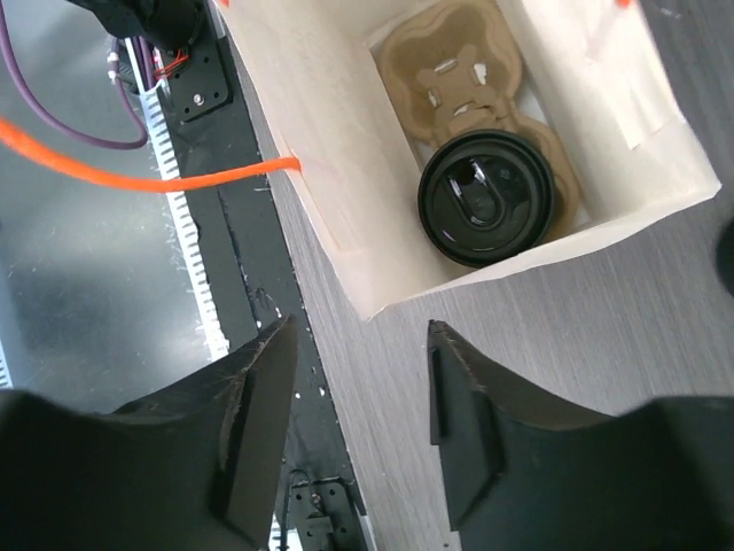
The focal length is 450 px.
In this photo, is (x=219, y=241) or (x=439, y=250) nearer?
(x=439, y=250)

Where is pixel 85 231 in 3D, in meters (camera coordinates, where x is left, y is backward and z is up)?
(0.350, -0.550, 0.054)

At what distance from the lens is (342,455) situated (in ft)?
1.508

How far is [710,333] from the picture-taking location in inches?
13.84

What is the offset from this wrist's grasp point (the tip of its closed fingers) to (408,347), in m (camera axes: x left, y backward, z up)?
(-0.041, -0.282, -0.051)

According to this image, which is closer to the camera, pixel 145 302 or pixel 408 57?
pixel 408 57

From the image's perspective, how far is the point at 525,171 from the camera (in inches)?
10.72

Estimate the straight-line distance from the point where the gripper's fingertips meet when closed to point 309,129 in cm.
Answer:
9.9

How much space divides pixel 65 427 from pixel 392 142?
312mm

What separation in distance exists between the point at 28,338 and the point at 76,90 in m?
0.330

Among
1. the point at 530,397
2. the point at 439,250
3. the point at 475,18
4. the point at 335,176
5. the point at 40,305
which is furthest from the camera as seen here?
the point at 40,305

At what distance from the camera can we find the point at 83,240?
21.75 inches

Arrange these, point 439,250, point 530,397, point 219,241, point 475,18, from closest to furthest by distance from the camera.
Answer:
point 530,397
point 439,250
point 475,18
point 219,241

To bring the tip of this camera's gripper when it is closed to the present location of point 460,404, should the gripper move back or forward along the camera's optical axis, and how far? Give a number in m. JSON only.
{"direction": "back", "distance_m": 0.051}

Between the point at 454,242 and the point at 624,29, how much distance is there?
0.560 feet

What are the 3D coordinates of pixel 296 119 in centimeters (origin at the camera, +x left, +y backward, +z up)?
(3.1, -19.0, 6.6)

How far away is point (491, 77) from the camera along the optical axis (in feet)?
1.168

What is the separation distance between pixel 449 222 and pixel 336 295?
0.188m

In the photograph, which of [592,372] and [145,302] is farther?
[145,302]

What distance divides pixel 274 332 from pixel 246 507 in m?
0.045

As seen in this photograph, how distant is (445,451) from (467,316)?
30.3 cm

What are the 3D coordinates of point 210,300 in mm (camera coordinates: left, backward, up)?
(176, -498, -28)

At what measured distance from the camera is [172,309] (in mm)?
515

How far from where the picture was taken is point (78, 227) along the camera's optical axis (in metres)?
0.554

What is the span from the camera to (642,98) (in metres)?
0.134

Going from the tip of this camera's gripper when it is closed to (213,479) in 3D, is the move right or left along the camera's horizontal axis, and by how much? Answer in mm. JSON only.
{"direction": "left", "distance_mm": 22}

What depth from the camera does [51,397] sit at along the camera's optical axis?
0.589m
